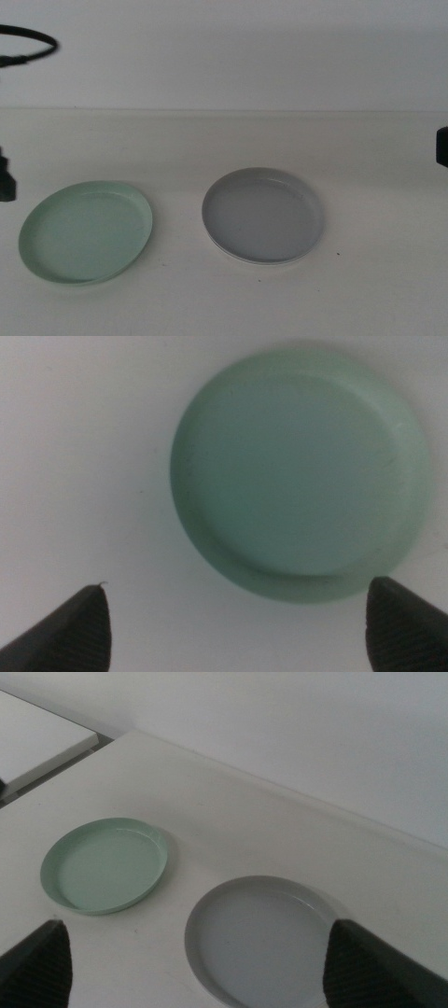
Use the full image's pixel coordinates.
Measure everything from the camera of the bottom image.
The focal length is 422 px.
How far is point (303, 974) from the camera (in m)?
0.48
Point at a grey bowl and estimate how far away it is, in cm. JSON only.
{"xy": [265, 938], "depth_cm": 51.3}
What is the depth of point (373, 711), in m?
0.54
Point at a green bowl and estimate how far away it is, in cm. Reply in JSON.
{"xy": [106, 866], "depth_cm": 62.5}
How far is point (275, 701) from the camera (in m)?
0.63
